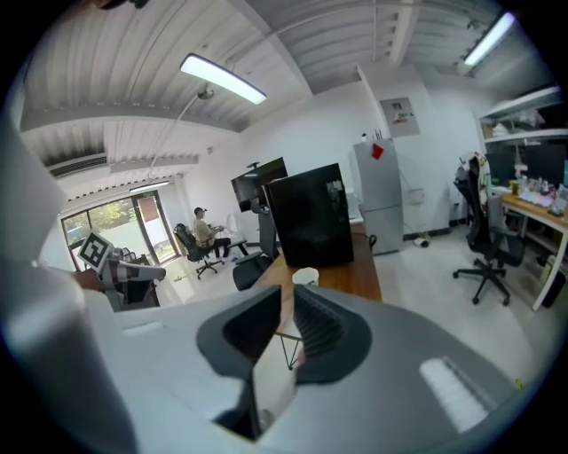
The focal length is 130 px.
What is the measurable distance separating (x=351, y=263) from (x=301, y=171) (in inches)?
77.02

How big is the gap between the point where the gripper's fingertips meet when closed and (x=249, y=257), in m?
1.029

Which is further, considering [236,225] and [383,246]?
[236,225]

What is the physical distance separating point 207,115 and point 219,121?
11.25 inches

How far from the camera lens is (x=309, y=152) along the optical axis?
2.091m

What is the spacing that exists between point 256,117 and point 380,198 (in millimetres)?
2684

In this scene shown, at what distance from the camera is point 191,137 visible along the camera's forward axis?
2241 mm

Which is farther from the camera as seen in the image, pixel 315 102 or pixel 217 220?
pixel 217 220

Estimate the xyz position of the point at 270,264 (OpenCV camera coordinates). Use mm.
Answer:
(-166, 451, 1340)

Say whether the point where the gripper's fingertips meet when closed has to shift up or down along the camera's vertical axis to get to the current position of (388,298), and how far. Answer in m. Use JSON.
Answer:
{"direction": "down", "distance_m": 0.664}

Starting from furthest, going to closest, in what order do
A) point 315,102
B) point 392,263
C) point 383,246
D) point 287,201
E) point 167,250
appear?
point 167,250 → point 315,102 → point 383,246 → point 392,263 → point 287,201

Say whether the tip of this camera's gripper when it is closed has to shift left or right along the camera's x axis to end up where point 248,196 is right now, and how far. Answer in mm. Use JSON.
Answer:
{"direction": "left", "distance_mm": 722}

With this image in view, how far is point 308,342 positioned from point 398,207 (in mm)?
1899

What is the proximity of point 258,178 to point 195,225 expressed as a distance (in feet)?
5.159

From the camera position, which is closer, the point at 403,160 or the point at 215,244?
the point at 403,160

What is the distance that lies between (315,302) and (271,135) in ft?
9.104

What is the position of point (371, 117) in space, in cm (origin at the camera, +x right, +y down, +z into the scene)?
(129.5, -158.2, 151.4)

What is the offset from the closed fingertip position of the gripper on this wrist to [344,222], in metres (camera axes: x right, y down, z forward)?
(0.260, -0.050, 0.443)

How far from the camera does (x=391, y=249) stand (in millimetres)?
1522

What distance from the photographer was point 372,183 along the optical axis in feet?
4.569

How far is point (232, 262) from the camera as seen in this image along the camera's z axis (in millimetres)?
2720

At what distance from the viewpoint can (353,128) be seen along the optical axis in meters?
1.683

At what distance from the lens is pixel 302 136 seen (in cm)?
205.2

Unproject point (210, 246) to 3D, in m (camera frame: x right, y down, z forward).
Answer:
(-1.523, 0.519, 2.460)

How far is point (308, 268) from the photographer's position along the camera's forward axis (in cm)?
54.4

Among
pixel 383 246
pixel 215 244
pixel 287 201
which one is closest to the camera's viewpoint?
pixel 287 201

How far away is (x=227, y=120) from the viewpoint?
2.187m
